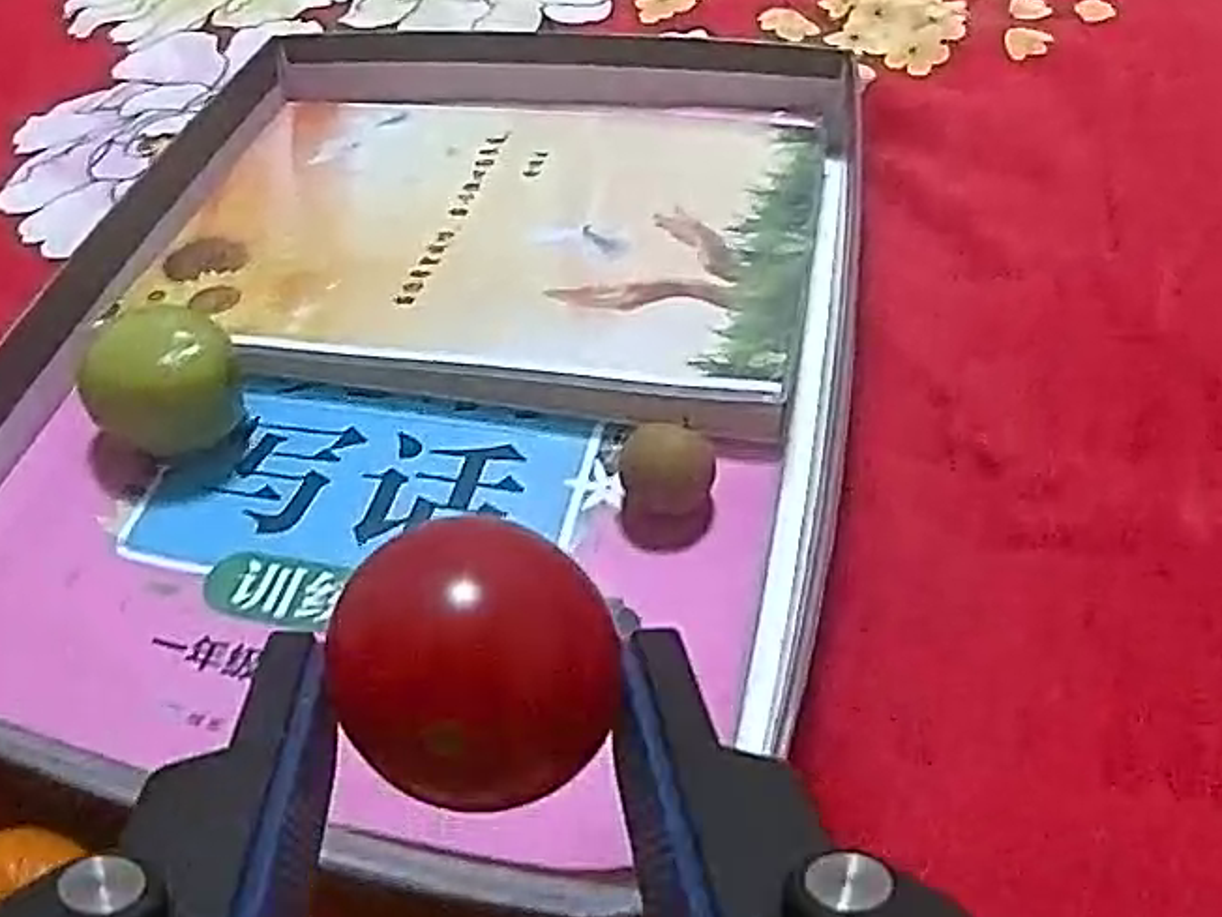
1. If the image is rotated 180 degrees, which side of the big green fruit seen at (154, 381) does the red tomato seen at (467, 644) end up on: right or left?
left
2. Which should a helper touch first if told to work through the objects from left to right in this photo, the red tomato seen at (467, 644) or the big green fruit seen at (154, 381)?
the big green fruit
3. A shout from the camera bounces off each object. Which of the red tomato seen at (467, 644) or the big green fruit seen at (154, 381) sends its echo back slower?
the big green fruit
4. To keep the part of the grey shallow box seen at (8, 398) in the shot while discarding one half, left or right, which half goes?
right
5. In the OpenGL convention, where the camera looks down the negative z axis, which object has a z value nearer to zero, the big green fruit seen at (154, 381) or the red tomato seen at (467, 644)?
the red tomato
